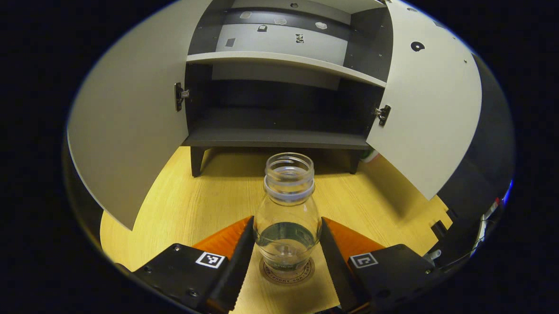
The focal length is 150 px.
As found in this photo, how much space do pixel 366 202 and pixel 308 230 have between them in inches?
11.13

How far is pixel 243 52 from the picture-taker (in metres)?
0.198

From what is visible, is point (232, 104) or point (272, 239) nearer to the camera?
point (272, 239)

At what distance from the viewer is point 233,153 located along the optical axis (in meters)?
0.436

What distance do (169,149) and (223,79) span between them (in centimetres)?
35.8

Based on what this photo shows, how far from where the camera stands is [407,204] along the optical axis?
0.297 metres

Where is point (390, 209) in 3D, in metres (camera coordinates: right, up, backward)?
(0.282, -0.153, -0.288)

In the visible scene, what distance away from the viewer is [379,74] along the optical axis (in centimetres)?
28.3

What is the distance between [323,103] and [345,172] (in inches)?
12.00

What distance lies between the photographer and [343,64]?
44.2 cm

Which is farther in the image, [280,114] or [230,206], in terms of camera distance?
[280,114]

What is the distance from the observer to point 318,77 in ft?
1.518

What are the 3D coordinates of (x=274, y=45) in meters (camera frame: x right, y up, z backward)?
(-0.023, 0.439, -0.389)

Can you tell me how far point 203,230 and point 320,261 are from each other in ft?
0.704

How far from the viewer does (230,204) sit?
0.283 m

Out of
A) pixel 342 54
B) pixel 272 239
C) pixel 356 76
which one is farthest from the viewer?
pixel 342 54

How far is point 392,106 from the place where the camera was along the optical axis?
24.1 cm

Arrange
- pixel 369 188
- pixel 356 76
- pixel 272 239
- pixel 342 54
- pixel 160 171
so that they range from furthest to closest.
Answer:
1. pixel 342 54
2. pixel 369 188
3. pixel 356 76
4. pixel 160 171
5. pixel 272 239

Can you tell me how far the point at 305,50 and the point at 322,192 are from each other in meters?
0.531

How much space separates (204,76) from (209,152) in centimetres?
25.4

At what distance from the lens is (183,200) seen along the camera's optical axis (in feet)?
0.885

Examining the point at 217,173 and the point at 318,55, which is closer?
the point at 217,173

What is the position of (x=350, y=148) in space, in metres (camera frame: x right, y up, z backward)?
(0.161, 0.024, -0.318)
